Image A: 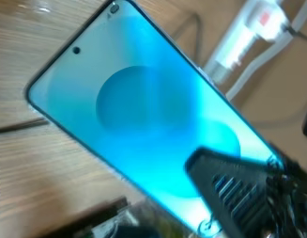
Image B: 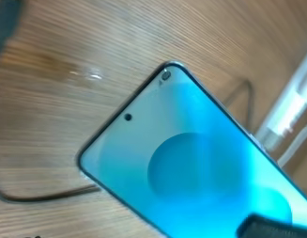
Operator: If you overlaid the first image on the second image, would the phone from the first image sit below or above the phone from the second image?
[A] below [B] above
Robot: B
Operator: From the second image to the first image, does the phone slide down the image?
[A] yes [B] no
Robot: B
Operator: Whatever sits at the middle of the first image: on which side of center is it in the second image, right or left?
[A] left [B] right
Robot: B
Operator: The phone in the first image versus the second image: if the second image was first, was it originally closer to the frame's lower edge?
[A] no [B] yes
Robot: B
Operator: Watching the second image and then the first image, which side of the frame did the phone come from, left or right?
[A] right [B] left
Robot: A
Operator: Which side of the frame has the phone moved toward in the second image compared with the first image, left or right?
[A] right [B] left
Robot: A
